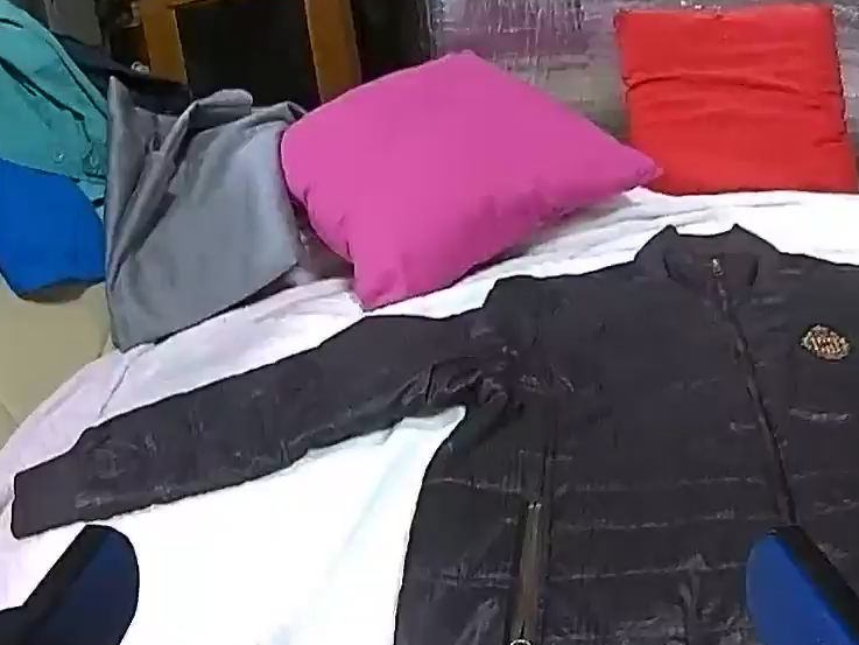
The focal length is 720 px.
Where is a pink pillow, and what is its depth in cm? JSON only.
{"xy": [441, 163], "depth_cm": 81.2}
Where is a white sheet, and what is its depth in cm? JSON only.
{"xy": [273, 580], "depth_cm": 46.2}
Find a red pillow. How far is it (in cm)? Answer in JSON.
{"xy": [732, 95], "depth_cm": 106.2}
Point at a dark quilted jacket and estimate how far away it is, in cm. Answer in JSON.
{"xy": [668, 406], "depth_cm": 53.9}
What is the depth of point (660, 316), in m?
0.659
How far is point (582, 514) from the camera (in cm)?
45.3
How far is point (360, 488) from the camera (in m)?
0.523
